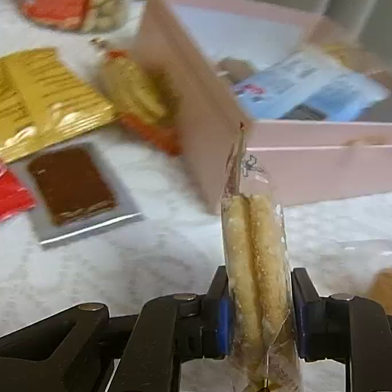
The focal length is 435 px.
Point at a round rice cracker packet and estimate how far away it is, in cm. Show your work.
Pixel: (255, 255)
Edges: (226, 268), (288, 261)
Size in the image = sqrt((288 - 226)^2 + (268 - 261)^2) = 62 px
Physical size ≈ 1.8 cm
Distance = focal length * physical size / size in the image = 435 * 1.8 / 62 = 12.6 cm
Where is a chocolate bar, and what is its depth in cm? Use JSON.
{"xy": [73, 185], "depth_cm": 22.9}
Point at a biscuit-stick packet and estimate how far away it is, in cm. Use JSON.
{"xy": [136, 93], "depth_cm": 27.3}
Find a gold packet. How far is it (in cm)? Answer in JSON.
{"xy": [39, 99], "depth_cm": 24.6}
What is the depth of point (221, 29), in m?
0.39
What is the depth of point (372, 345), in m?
0.08
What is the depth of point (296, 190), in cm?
27.8
